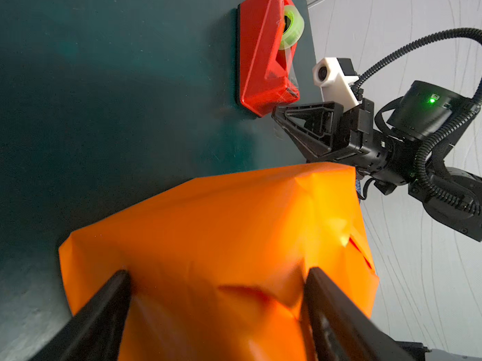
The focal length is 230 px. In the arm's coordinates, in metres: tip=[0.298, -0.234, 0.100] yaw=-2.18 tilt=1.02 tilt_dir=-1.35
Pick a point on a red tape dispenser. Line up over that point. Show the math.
Red tape dispenser: at (271, 20)
Spot straight below the gripper: (211, 287)
Offset right in the image ≈ 0.166 m
Offset up in the image ≈ 0.248 m
Image right, in the arm's axes = (cos(yaw), sin(yaw)) = (cos(-2.18), sin(-2.18)) = (-0.572, -0.820)
Image up, in the arm's axes = (-sin(yaw), cos(yaw)) = (0.820, -0.572)
Move = offset right × image right + offset up × image up = 0.166 × (-0.572, -0.820) + 0.248 × (0.820, -0.572) = (0.108, -0.278) m
New position = tip + move = (0.298, -0.234) + (0.108, -0.278) = (0.406, -0.512) m
Length of the move = √(0.108² + (-0.278)²) = 0.298 m
Already lined up (within 0.02 m)? 0.298 ≥ 0.02, so no
